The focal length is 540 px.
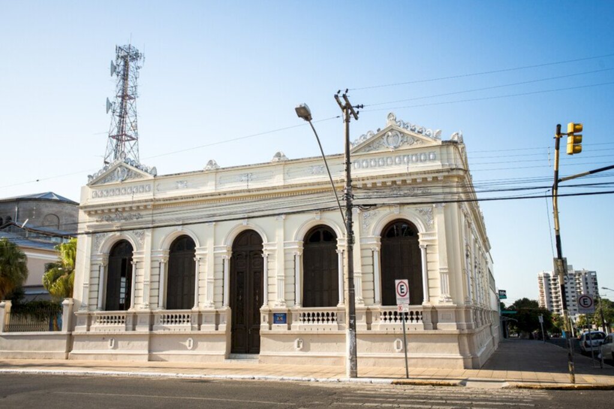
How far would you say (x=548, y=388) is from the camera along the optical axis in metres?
14.7

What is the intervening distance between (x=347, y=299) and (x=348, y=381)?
8.44 feet

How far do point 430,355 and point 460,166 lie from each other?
753cm

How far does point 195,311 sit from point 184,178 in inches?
246

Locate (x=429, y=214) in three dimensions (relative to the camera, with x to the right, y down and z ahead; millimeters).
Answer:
(4693, 367, 20594)

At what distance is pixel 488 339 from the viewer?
30.1m

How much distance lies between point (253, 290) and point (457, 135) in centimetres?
1074

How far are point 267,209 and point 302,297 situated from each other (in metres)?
4.09

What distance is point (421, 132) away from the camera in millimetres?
21375

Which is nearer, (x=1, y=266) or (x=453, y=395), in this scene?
(x=453, y=395)

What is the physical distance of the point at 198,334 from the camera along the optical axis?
23.0 meters

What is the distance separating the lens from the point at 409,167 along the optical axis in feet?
69.1

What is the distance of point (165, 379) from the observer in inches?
690

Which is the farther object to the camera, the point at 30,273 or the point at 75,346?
the point at 30,273

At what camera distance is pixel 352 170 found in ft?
72.3

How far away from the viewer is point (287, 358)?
21391mm

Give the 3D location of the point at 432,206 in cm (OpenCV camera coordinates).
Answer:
(478, 9, 2059)

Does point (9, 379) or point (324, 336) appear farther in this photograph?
point (324, 336)

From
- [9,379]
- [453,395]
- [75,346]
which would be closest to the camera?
[453,395]

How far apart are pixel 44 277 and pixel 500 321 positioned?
160 feet

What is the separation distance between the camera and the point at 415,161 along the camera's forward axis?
69.3ft

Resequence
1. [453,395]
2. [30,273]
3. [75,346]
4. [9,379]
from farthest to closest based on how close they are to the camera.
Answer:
[30,273], [75,346], [9,379], [453,395]

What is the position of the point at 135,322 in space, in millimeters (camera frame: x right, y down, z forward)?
(-7742, 5324, 24250)
